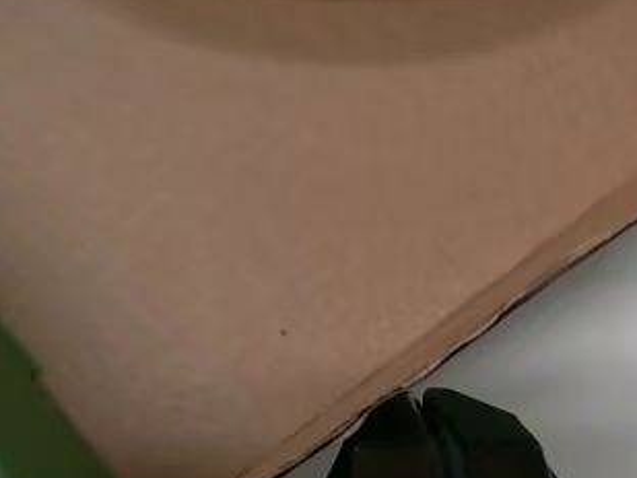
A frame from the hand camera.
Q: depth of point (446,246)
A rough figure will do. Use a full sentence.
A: Point (446,246) appears at a camera distance of 13 centimetres.
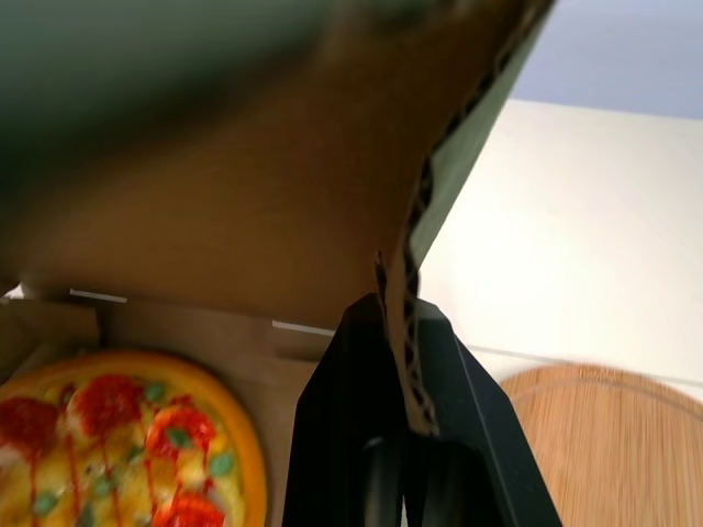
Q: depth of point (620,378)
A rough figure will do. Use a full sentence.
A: Point (620,378) appears at a camera distance of 26 centimetres.
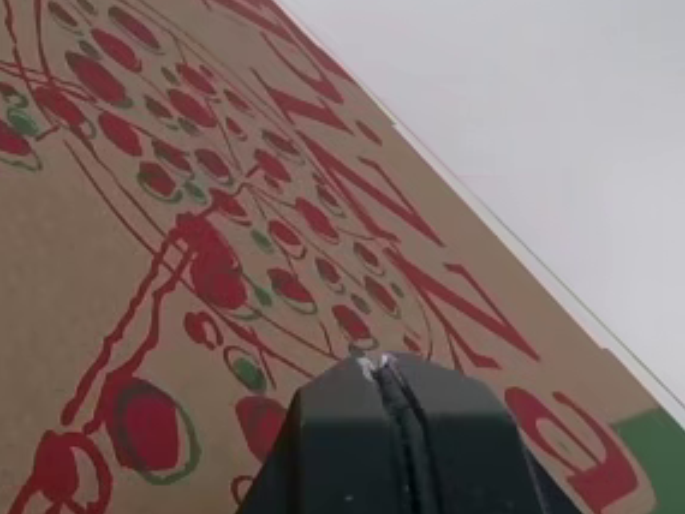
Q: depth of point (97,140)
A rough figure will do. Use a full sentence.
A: Point (97,140) appears at a camera distance of 13 centimetres.
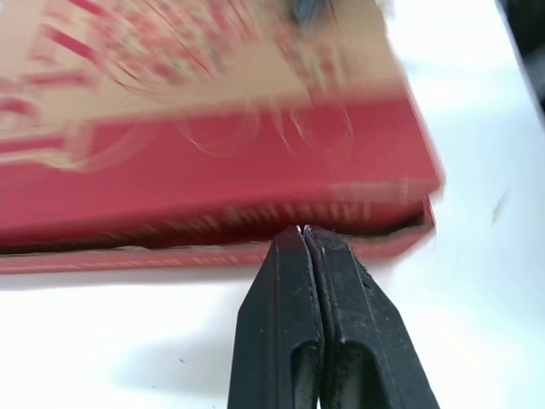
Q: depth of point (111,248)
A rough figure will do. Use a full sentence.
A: Point (111,248) appears at a camera distance of 13 centimetres.
